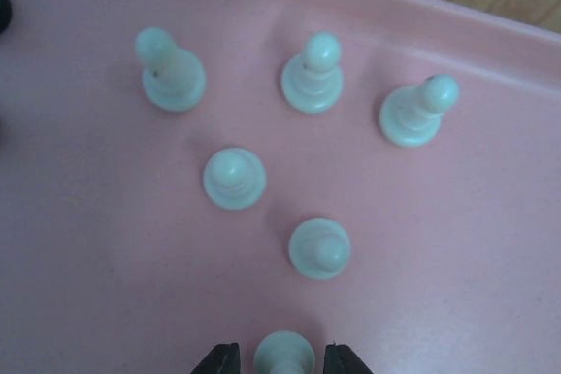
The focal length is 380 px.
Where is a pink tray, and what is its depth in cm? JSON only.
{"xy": [113, 275], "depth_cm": 10.0}
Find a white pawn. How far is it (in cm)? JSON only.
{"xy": [173, 74], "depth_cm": 8.6}
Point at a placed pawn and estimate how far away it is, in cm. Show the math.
Pixel: (311, 81)
Opposite edges: (296, 55), (340, 95)
Apparent size = sqrt((340 - 296)**2 + (95 - 55)**2) = 59 px
Actual size ~ 1.5 cm
Depth = focal length * actual size / apparent size = 380 * 1.5 / 59 = 9.7 cm
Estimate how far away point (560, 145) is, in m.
0.104
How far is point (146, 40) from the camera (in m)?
0.077
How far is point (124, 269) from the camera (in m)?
0.100
